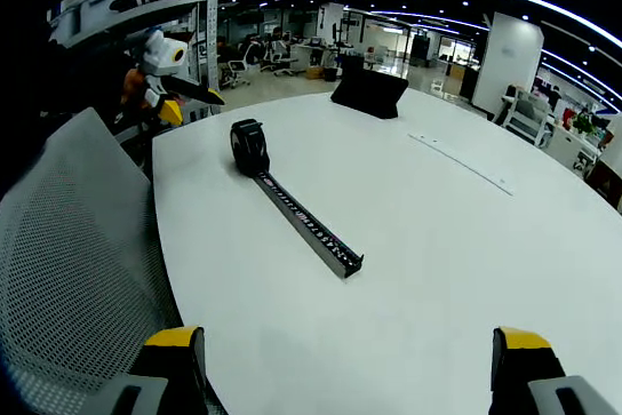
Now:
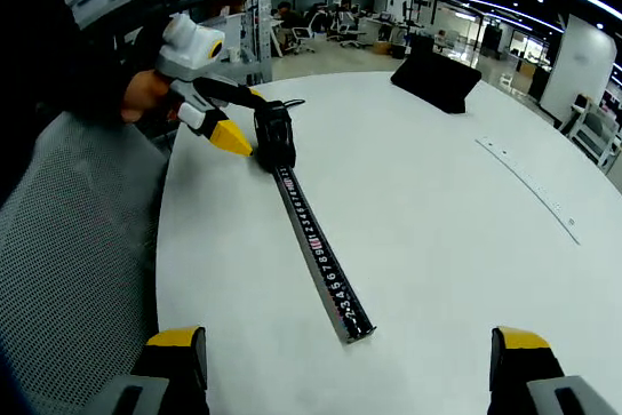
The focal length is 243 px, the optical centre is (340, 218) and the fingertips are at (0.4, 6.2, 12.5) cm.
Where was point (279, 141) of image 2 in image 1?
[257, 151]
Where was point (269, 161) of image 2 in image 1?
[249, 169]
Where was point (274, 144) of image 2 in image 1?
[252, 155]
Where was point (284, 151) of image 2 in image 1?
[260, 159]
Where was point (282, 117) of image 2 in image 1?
[258, 130]
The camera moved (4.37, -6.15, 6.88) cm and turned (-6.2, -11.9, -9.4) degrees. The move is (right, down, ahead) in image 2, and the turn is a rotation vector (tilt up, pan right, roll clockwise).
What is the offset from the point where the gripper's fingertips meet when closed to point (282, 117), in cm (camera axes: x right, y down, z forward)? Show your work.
Match in image 1: (258, 130)
Lens distortion: too large to triangulate
Estimated depth ≈ 28.8 cm
Right of the camera ≈ -7.5 cm
Down from the camera ≈ -13.0 cm
From the fingertips = (right, down, depth) − fingertips = (-7.5, -13.0, 28.8) − (0.4, 6.2, 12.5) = (-7.9, -19.2, 16.3) cm
Between the fingers? no
